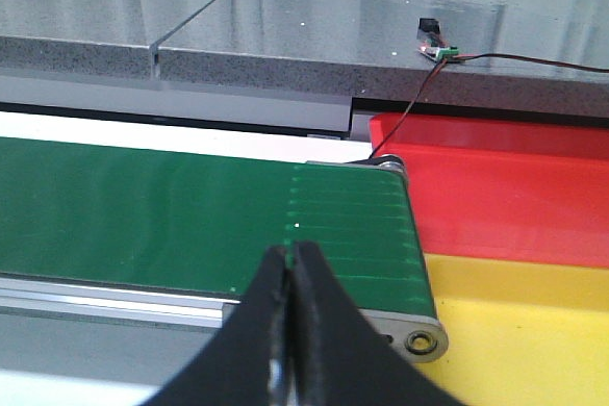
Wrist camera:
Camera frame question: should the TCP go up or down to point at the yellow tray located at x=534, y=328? down
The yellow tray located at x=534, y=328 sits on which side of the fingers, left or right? right
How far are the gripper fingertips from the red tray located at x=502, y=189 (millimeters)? 449
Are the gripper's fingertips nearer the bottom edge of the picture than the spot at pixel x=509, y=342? no
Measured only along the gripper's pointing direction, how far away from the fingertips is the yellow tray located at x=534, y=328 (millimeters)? 184
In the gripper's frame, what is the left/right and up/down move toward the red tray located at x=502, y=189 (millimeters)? right 208, down 151
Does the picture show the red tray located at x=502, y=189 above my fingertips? yes
